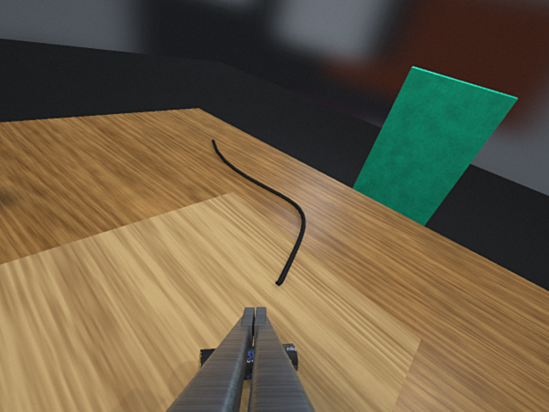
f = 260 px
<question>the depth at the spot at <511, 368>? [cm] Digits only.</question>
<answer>26</answer>
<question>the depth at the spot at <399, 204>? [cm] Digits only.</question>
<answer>145</answer>
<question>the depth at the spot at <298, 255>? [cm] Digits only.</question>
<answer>31</answer>
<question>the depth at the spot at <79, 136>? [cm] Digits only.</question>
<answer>41</answer>
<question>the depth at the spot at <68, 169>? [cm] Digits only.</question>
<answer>34</answer>
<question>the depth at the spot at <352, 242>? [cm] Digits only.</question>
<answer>36</answer>
